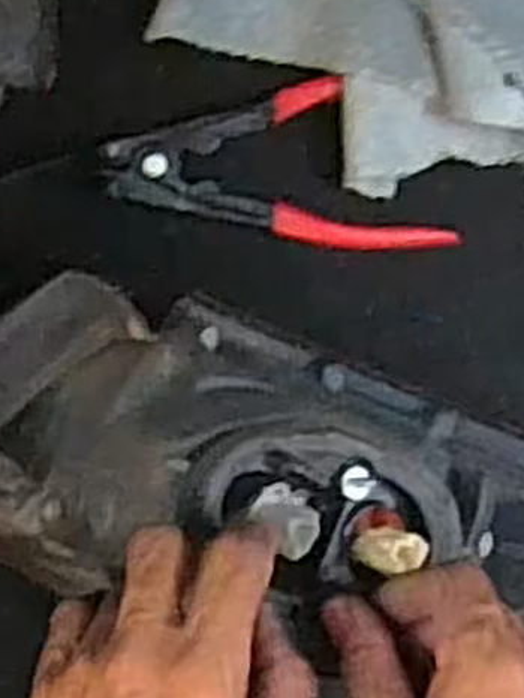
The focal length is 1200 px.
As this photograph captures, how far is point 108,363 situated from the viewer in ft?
1.610

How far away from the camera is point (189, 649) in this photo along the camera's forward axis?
39.1cm

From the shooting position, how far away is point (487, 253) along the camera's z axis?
61.2cm

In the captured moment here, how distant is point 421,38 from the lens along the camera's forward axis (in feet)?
1.905

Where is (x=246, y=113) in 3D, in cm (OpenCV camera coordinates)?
(-0.8, -11.3, 58.4)

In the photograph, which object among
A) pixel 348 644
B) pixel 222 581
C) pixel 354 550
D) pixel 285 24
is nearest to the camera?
pixel 222 581

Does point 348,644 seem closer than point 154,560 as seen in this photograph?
No

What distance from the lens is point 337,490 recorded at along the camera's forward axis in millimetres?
501

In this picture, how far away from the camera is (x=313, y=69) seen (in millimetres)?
588

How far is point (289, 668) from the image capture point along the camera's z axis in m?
0.430

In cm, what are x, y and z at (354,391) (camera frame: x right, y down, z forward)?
(4.1, 1.9, 54.2)

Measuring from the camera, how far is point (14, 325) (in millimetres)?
444

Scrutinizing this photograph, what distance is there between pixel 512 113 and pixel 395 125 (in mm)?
56

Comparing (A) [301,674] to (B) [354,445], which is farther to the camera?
(B) [354,445]

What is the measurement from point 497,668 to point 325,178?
273 millimetres

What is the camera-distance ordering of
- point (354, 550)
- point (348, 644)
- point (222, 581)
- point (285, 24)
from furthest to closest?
point (285, 24) > point (354, 550) > point (348, 644) > point (222, 581)

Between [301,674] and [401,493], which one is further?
[401,493]

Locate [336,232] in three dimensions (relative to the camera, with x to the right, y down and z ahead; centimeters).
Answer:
(3.6, -5.7, 59.5)

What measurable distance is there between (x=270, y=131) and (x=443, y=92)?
85 mm

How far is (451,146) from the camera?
597 millimetres

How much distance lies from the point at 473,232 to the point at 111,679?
0.314 m

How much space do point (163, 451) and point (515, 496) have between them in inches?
6.82

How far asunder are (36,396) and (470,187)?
0.818ft
